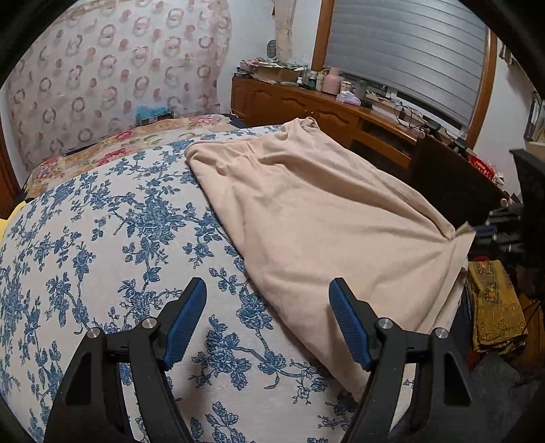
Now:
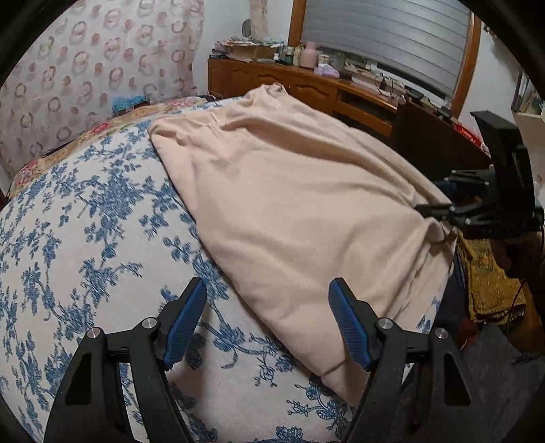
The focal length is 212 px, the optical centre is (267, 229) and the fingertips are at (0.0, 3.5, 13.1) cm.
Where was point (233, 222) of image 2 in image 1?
[279, 258]
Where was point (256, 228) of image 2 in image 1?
[298, 265]
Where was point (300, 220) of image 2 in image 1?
[335, 257]
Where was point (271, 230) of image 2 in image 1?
[311, 267]
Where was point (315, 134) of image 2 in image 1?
[347, 175]
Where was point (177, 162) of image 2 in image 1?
[219, 192]
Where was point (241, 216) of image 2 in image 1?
[285, 253]
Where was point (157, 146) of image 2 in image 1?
[196, 171]
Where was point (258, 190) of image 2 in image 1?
[298, 229]
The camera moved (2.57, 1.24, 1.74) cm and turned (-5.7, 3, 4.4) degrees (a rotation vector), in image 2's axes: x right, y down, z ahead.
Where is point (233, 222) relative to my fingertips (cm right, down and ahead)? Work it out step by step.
Match in image 1: (279, 258)
Lens distortion: small
With the camera's turn undone = (279, 258) rotated by (5.7, -3, -4.4) degrees = (269, 236)
Parallax in x = 269 − 233 = 36 px
Pixels from centre = 269 − 267 = 2 px
Depth = (focal length × move right − pixels from centre × move ahead) ÷ parallax = (212 × 2.57 − 2 × 1.74) ÷ 36 = (544.84 − 3.48) ÷ 36 = 541.36 ÷ 36 = 15.0 cm
Right of the camera = (x − centre x) × depth ÷ focal length = (233 − 267) × 15.0 ÷ 212 = -2.4 cm
Down from the camera = (y − centre y) × depth ÷ focal length = (222 − 229) × 15.0 ÷ 212 = -0.5 cm
Offset = (right, down, depth) − fingertips = (-2.4, -0.5, 15.0) − (0.0, 3.5, 13.1) = (-2.4, -4.0, 1.9) cm
Would the fingertips close on that exact spot? no
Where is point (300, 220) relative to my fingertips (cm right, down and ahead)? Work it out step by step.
Match in image 1: (335, 257)
Lens distortion: too large to triangulate
Depth by eye ≈ 15.3 cm
Right of the camera = (x − centre x) × depth ÷ focal length = (300 − 267) × 15.3 ÷ 212 = 2.4 cm
Down from the camera = (y − centre y) × depth ÷ focal length = (220 − 229) × 15.3 ÷ 212 = -0.6 cm
Offset = (right, down, depth) − fingertips = (2.4, -0.6, 15.3) − (0.0, 3.5, 13.1) = (2.4, -4.1, 2.2) cm
Would the fingertips close on that exact spot? no
